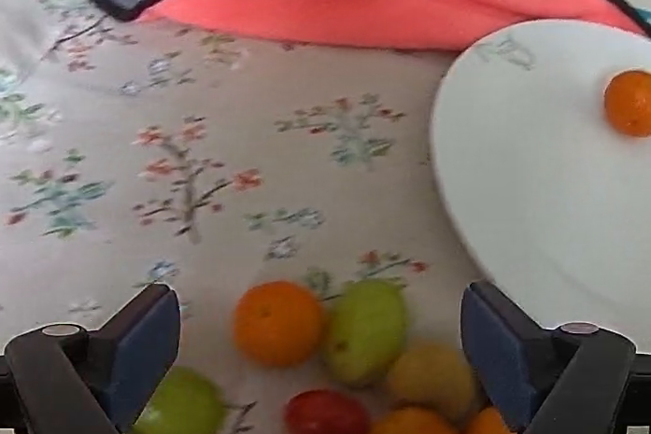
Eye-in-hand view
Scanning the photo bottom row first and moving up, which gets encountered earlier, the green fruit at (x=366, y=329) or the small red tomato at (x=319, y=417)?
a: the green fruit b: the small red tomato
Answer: b: the small red tomato
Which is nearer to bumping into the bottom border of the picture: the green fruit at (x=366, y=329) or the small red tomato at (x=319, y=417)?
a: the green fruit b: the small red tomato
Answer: b: the small red tomato
